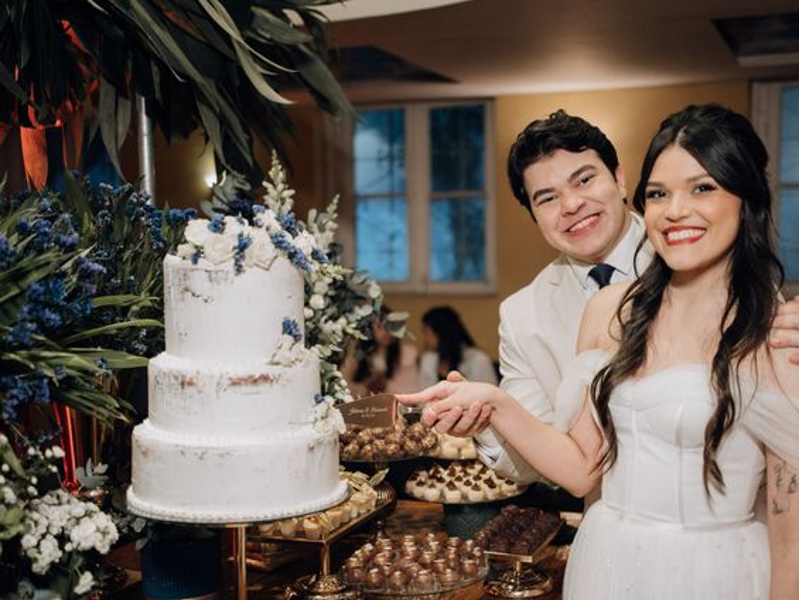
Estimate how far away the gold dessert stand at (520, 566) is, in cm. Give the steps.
Opposite edges: (485, 553), (561, 524)
Physical size ≈ 21.3 cm
Size in the image = √((561 - 485)² + (553 - 524)²) = 81 px
Focal length ≈ 980 px
Depth = focal length × physical size / size in the image = 980 × 21.3 / 81 = 257.7 cm
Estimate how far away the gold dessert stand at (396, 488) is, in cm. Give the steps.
Opposite edges: (340, 462), (421, 462)
Physical size ≈ 25.5 cm
Size in the image = 421 - 340 = 81 px
Depth = focal length × physical size / size in the image = 980 × 25.5 / 81 = 308.5 cm
